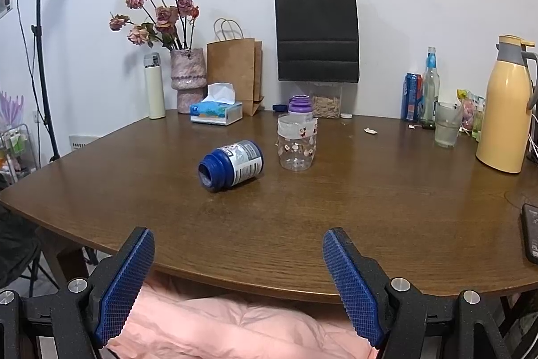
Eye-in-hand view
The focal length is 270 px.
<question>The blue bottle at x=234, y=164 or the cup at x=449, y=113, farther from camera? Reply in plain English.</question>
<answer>Between the blue bottle at x=234, y=164 and the cup at x=449, y=113, the more distant from the lens is the cup.</answer>
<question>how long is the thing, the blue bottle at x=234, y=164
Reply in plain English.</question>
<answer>From one end to the other, the blue bottle at x=234, y=164 is roughly 109 millimetres.</answer>
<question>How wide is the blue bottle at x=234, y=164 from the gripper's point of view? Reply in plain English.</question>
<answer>The real-world width of the blue bottle at x=234, y=164 is close to 61 millimetres.</answer>
